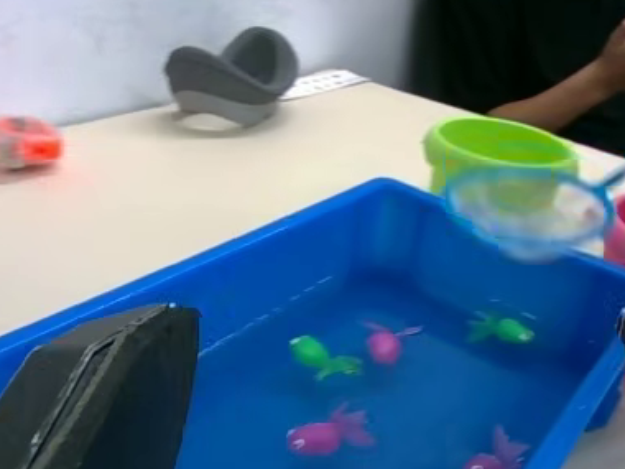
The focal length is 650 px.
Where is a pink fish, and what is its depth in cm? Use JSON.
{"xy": [318, 438], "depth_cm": 28.2}
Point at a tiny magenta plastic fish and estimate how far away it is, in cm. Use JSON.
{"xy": [384, 341], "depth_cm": 35.0}
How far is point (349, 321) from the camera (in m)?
0.37
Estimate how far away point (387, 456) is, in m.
0.28
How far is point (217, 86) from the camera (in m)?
0.63
